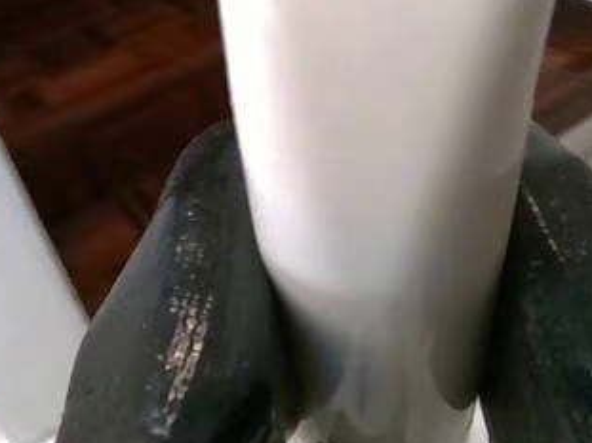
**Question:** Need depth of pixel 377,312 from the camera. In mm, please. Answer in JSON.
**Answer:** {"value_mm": 63}

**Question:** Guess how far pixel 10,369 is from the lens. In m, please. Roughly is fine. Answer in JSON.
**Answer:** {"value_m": 0.87}

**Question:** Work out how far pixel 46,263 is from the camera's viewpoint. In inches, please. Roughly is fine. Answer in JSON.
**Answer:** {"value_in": 33}

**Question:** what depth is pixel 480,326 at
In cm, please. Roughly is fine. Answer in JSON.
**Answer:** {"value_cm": 7}

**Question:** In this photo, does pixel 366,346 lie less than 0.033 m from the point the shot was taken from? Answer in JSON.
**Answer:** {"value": false}

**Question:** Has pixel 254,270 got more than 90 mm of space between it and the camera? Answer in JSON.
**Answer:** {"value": false}

